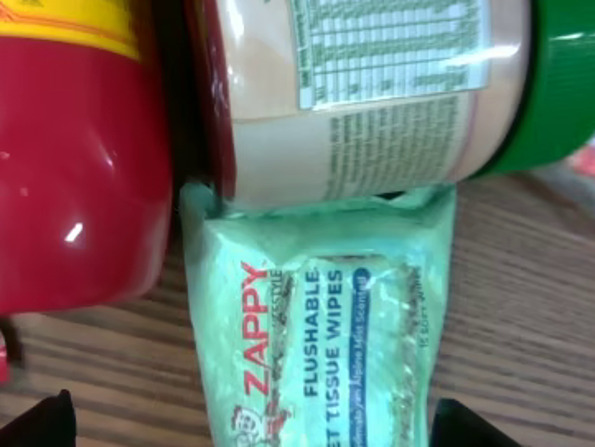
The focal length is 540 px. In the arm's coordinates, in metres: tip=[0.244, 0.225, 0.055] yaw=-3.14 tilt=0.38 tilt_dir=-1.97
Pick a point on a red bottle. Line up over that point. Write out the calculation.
Red bottle: at (20, 182)
Going straight down, the gripper lands at: (227, 350)
Error right in the picture ≈ -0.041 m
Error up in the picture ≈ 0.042 m
Picture right, in the arm's axes = (cos(yaw), sin(yaw)) = (cos(-3.14), sin(-3.14)) = (-1.000, -0.002)
Picture up, in the arm's axes = (-sin(yaw), cos(yaw)) = (0.002, -1.000)
Move = error right × picture right + error up × picture up = -0.041 × (-1.000, -0.002) + 0.042 × (0.002, -1.000) = (0.041, -0.042) m
Target = tip + move = (0.244, 0.225) + (0.041, -0.042) = (0.285, 0.183) m
Distance to move = √(0.041² + (-0.042)²) = 0.059 m
Lined up to begin with (within 0.02 m)? 0.059 ≥ 0.02, so no
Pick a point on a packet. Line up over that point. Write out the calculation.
Packet: at (317, 279)
Going straight down, the gripper lands at: (227, 350)
Error right in the picture ≈ 0.022 m
Error up in the picture ≈ 0.019 m
Picture right, in the arm's axes = (cos(yaw), sin(yaw)) = (cos(-3.14), sin(-3.14)) = (-1.000, -0.002)
Picture up, in the arm's axes = (-sin(yaw), cos(yaw)) = (0.002, -1.000)
Move = error right × picture right + error up × picture up = 0.022 × (-1.000, -0.002) + 0.019 × (0.002, -1.000) = (-0.022, -0.019) m
Target = tip + move = (0.244, 0.225) + (-0.022, -0.019) = (0.222, 0.206) m
Distance to move = √((-0.022)² + (-0.019)²) = 0.029 m
Lined up to begin with (within 0.02 m)? 0.029 ≥ 0.02, so no
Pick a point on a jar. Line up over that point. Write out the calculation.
Jar: at (416, 53)
Going straight down, the gripper lands at: (227, 350)
Error right in the picture ≈ 0.030 m
Error up in the picture ≈ 0.066 m
Picture right, in the arm's axes = (cos(yaw), sin(yaw)) = (cos(-3.14), sin(-3.14)) = (-1.000, -0.002)
Picture up, in the arm's axes = (-sin(yaw), cos(yaw)) = (0.002, -1.000)
Move = error right × picture right + error up × picture up = 0.030 × (-1.000, -0.002) + 0.066 × (0.002, -1.000) = (-0.030, -0.066) m
Target = tip + move = (0.244, 0.225) + (-0.030, -0.066) = (0.214, 0.159) m
Distance to move = √((-0.030)² + (-0.066)²) = 0.072 m
Lined up to begin with (within 0.02 m)? 0.072 ≥ 0.02, so no
